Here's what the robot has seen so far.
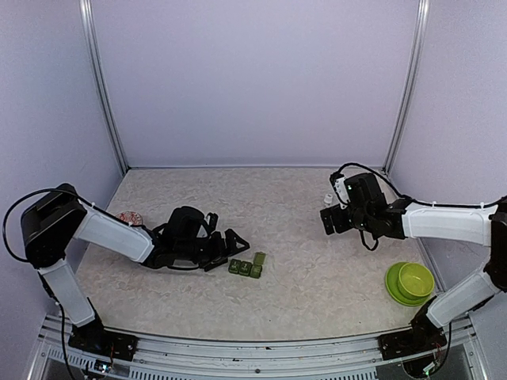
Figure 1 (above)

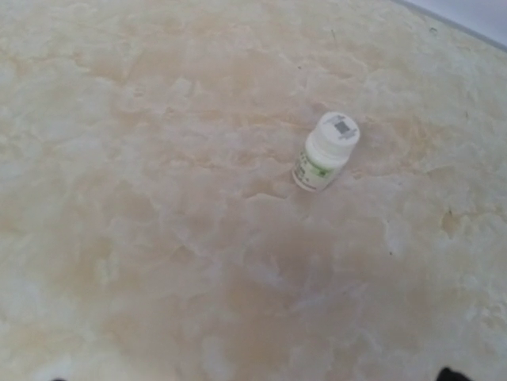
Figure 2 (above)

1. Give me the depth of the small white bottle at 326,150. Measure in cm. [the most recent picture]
23.3
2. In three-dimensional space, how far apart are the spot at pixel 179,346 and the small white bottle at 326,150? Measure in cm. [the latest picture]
13.8
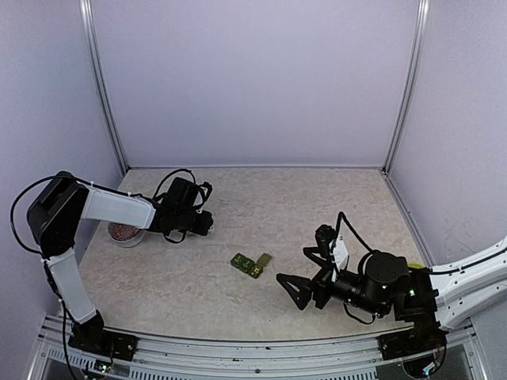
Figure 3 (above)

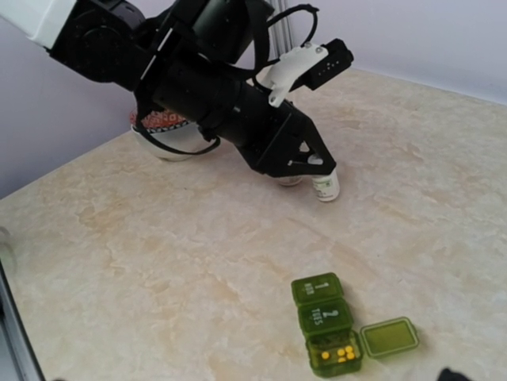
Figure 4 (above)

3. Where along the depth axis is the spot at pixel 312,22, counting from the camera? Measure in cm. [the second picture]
34.6
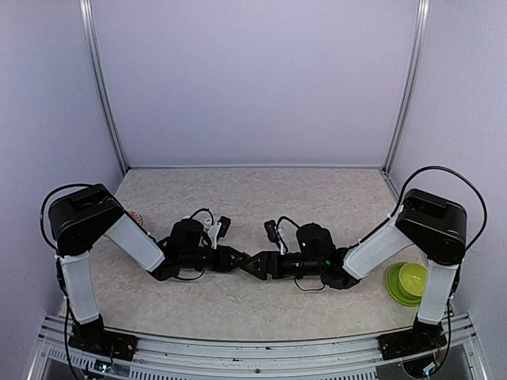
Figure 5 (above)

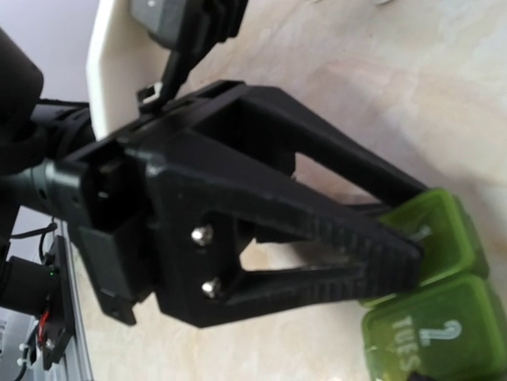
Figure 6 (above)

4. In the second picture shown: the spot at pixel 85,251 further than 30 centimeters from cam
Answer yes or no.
No
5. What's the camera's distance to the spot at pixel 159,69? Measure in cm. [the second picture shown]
29.2
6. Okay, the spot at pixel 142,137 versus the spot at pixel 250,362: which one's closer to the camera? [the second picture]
spot at pixel 250,362
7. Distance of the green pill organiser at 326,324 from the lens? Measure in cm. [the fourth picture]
30.1
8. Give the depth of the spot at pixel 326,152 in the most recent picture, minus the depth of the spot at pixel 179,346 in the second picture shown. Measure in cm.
-6.8
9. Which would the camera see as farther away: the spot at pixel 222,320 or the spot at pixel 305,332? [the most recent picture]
spot at pixel 305,332
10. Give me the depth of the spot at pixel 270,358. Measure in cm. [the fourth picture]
31.2
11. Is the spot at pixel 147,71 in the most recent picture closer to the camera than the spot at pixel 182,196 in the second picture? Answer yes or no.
Yes
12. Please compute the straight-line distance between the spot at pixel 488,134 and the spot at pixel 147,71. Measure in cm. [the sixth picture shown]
12.6
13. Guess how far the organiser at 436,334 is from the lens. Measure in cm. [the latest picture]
10.1
